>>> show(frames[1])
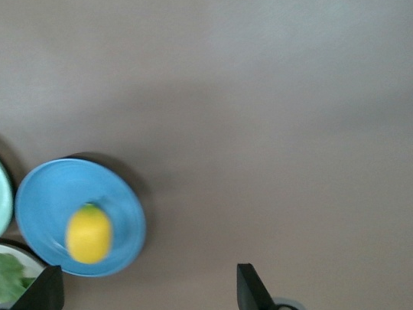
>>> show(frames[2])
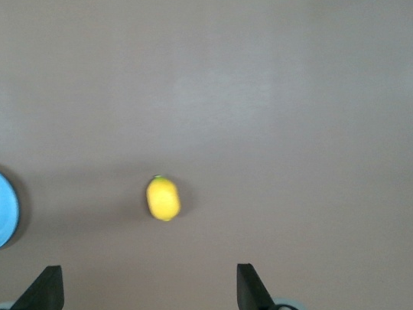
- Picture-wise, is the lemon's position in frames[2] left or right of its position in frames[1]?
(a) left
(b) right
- (b)
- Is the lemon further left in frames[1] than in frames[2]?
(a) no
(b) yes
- (b)
